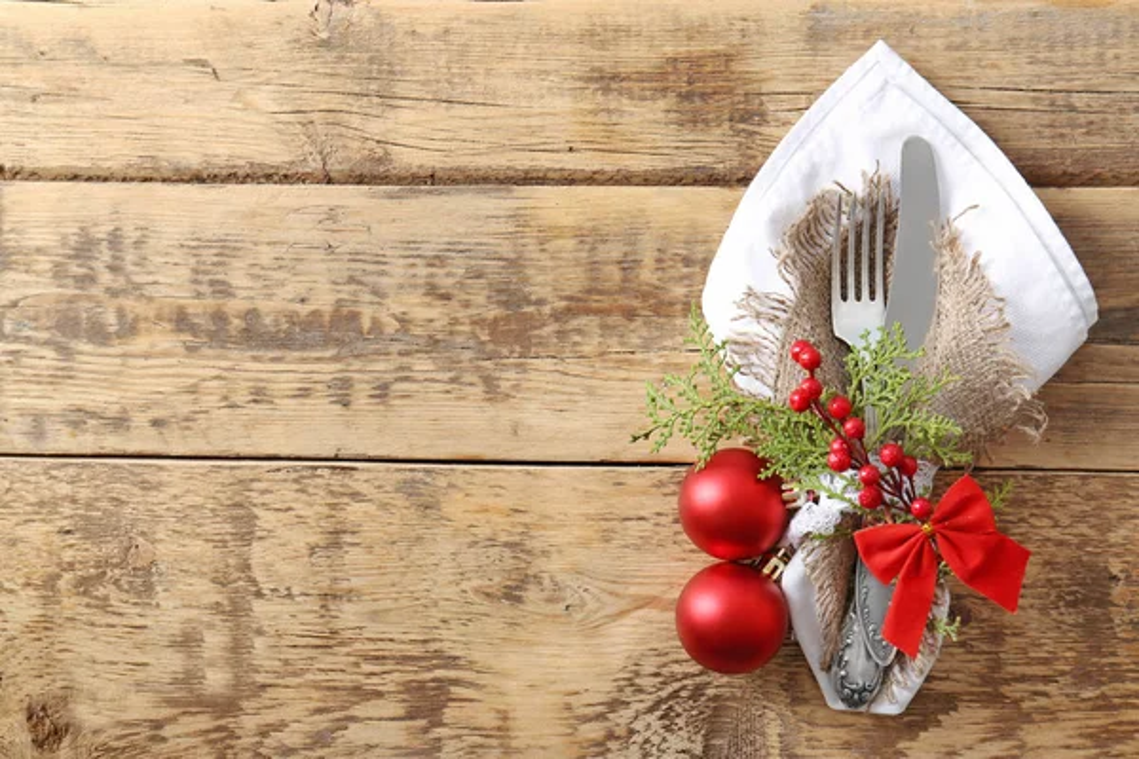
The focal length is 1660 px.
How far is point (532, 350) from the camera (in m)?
0.69
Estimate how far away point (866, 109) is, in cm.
67.6
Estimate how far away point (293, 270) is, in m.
0.70
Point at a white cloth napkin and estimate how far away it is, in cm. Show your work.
Location: (965, 183)
Edges: (771, 156), (1090, 285)
Size in the image = sqrt((1090 - 771)^2 + (285 - 156)^2) = 344 px
Real size: about 13.9 cm
Distance from the camera = focal length * real size / size in the image = 1660 * 13.9 / 344 = 67.1 cm
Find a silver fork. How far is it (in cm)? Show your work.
Location: (853, 331)
Edges: (857, 198), (864, 706)
Size in the image = sqrt((864 - 857)^2 + (706 - 198)^2) = 508 px
Real size: about 20.0 cm
Distance from the camera = focal length * real size / size in the image = 1660 * 20.0 / 508 = 65.4 cm
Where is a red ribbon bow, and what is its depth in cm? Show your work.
Location: (953, 547)
Edges: (883, 583), (997, 532)
Size in the image = sqrt((997 - 883)^2 + (583 - 532)^2) = 125 px
Real size: about 4.6 cm
Distance from the camera = focal length * real size / size in the image = 1660 * 4.6 / 125 = 61.1 cm
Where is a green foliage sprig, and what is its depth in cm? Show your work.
Location: (784, 427)
Edges: (648, 408), (959, 427)
Size in the image = sqrt((959 - 648)^2 + (427 - 408)^2) = 312 px
Real size: about 12.0 cm
Distance from the camera = focal length * real size / size in the image = 1660 * 12.0 / 312 = 63.8 cm
